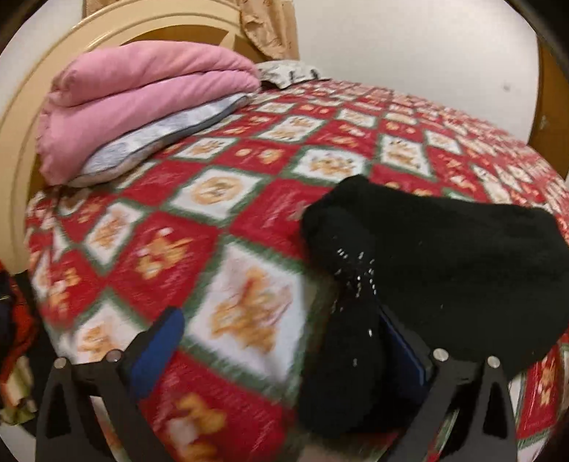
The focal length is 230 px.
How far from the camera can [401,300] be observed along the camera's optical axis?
0.123m

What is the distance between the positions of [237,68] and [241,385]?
61.8 centimetres

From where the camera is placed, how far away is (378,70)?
1.406 metres

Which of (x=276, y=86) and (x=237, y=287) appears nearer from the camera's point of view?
(x=237, y=287)

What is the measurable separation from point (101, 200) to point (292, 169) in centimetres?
27.1

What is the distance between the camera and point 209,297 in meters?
0.140

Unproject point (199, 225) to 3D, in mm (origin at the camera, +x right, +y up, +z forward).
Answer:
(-75, 6, 188)

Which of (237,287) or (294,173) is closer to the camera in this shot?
(237,287)

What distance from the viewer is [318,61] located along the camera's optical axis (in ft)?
4.857

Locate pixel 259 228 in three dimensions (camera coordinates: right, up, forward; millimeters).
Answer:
(-20, 2, 180)

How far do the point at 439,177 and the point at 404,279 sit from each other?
21.4cm

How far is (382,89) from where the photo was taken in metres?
0.937

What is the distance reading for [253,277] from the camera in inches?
5.81

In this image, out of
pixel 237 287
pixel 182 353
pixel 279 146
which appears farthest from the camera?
pixel 279 146

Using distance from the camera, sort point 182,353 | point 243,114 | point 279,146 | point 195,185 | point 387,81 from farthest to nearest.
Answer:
1. point 387,81
2. point 243,114
3. point 279,146
4. point 195,185
5. point 182,353

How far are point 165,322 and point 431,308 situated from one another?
0.153 metres

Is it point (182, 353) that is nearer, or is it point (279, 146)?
point (182, 353)

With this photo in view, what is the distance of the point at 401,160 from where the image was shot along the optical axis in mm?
280

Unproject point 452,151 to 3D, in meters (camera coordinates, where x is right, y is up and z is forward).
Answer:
(0.332, 0.162, 0.329)

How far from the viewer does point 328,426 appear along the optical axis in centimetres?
7.0

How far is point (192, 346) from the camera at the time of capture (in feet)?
0.384

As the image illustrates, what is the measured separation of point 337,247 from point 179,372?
123 mm

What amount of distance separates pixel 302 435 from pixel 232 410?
41 mm
